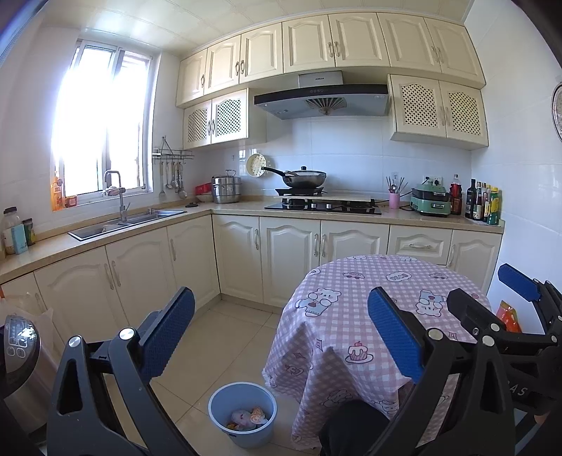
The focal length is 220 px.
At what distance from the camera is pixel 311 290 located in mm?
564

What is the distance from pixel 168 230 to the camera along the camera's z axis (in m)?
1.198

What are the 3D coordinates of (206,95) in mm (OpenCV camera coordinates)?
(-658, -1171, 1578)

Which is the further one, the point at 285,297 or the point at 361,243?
the point at 285,297

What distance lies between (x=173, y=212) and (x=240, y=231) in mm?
511

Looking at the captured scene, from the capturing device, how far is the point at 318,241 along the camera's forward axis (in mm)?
1310

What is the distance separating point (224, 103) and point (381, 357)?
1.990m

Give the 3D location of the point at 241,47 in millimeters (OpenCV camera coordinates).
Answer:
(-323, -1517, 1321)

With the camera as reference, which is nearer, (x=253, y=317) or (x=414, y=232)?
(x=414, y=232)

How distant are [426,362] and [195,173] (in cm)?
231.2

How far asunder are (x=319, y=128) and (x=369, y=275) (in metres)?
1.461

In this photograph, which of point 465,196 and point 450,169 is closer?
point 465,196

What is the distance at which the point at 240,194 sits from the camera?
6.471 feet

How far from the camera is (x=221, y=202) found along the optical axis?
6.158 ft

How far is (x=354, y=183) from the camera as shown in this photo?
168.0cm

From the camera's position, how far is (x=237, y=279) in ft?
5.357

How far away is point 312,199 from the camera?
1.445 m

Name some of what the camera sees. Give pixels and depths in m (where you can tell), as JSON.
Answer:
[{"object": "green cooker", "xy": [431, 202], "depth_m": 1.094}, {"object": "wok", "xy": [304, 177], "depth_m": 1.477}, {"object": "sink", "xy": [123, 225]}, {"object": "light blue bin", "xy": [242, 414]}, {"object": "appliance", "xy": [18, 354]}]
